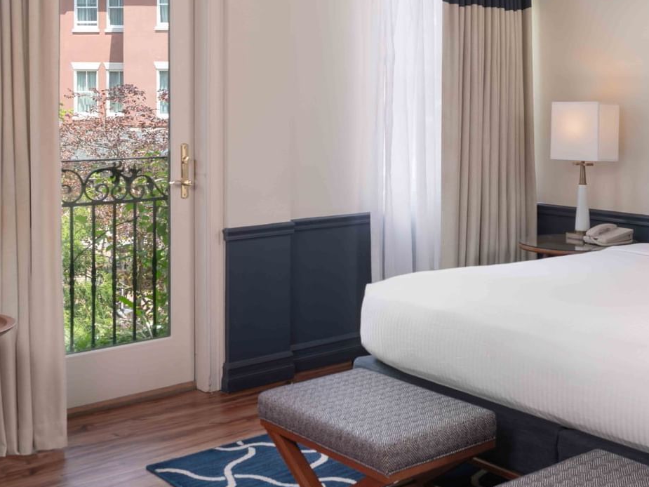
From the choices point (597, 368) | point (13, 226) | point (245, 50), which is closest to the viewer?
point (597, 368)

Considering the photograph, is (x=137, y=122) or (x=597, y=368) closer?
(x=597, y=368)

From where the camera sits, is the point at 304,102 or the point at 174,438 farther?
the point at 304,102

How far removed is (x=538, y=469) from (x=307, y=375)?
2.19 meters

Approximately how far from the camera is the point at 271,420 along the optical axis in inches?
114

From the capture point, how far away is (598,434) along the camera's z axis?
105 inches

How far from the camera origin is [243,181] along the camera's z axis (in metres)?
4.48

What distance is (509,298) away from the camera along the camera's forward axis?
3.16 m

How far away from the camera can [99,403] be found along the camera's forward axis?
430 centimetres

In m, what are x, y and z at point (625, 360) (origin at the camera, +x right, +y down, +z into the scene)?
(0.81, 0.32, 2.59)

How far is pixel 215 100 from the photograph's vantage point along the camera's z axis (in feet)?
14.3

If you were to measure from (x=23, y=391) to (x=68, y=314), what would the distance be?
1.62ft

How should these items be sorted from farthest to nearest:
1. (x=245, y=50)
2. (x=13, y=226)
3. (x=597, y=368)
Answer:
(x=245, y=50) > (x=13, y=226) > (x=597, y=368)

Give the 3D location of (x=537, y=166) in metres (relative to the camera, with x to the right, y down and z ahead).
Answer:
(1.23, -0.44, 5.57)

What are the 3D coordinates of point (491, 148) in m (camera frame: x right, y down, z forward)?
(0.90, -0.51, 5.22)

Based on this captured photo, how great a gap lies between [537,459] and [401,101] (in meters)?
2.54

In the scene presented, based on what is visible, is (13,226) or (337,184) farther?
(337,184)

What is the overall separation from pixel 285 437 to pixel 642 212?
287 centimetres

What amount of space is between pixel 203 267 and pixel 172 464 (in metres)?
1.10

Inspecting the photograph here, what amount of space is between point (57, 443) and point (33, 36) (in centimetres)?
155

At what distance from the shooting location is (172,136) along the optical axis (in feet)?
14.4

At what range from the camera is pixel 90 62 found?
4.12m

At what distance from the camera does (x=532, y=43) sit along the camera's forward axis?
545cm
